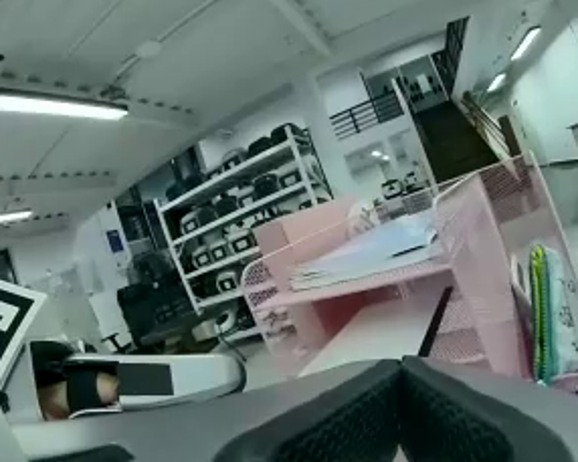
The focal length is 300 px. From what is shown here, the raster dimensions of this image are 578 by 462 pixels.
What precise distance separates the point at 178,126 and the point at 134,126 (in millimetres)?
530

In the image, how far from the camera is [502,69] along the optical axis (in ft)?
11.336

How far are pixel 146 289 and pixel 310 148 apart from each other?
2.897 meters

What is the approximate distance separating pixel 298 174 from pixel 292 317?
9.138 ft

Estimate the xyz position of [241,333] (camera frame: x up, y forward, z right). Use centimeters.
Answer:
(-120.5, 372.7, -59.3)

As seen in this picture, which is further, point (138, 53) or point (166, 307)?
point (166, 307)

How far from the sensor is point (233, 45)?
2.794m

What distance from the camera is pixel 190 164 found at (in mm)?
4859

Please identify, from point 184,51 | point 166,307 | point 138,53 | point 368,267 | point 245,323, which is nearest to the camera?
point 368,267

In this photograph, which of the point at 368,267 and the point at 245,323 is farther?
the point at 245,323

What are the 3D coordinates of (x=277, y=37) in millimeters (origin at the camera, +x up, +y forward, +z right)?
(1910, 2828, -221)

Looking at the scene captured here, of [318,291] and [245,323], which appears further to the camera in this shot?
[245,323]

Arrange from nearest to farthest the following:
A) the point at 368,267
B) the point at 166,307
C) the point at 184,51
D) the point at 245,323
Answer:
1. the point at 368,267
2. the point at 184,51
3. the point at 245,323
4. the point at 166,307

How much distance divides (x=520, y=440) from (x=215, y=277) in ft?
13.378

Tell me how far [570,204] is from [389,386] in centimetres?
415.5

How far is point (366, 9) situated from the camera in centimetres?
258.1

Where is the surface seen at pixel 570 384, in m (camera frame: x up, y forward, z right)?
(-0.156, 0.188, 0.245)

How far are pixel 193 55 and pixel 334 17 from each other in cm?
141.5

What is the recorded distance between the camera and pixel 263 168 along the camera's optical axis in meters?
3.491

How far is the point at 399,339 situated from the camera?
0.289 metres

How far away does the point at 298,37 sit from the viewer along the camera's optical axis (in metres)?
2.893

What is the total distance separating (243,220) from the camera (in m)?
3.793

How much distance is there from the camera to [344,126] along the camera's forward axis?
4553mm
